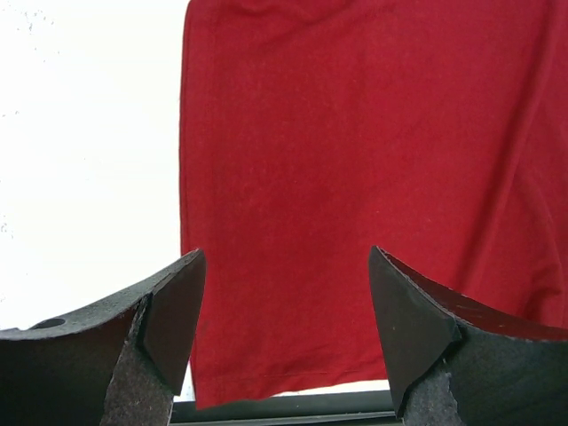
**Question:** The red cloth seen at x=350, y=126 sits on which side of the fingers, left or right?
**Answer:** right

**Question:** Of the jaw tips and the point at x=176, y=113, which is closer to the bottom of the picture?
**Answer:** the jaw tips

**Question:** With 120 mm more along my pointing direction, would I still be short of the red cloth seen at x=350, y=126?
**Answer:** yes

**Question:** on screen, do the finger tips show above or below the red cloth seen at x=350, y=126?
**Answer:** below

